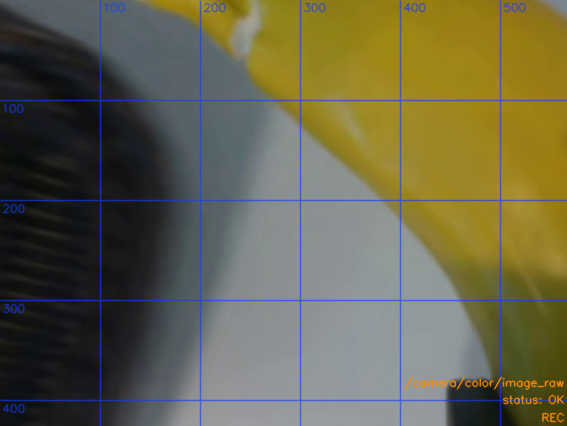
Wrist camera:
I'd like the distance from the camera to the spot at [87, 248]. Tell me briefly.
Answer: Close to 25 centimetres.
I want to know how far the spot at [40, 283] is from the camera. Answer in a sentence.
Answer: The spot at [40, 283] sits about 25 centimetres away.
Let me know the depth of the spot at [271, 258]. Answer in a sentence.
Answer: It's 24 centimetres away.
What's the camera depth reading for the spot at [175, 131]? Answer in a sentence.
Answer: The spot at [175, 131] sits about 25 centimetres away.
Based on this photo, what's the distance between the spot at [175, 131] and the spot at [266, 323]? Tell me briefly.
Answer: Straight line: 8 centimetres.
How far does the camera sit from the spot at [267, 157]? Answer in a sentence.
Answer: Its depth is about 25 centimetres.
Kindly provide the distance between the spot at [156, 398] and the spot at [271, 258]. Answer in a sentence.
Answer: That's roughly 7 centimetres.
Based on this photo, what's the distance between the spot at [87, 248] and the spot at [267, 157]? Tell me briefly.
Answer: Roughly 8 centimetres.
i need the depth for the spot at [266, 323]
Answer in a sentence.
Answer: That's 25 centimetres.
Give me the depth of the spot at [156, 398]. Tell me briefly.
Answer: 25 centimetres or so.
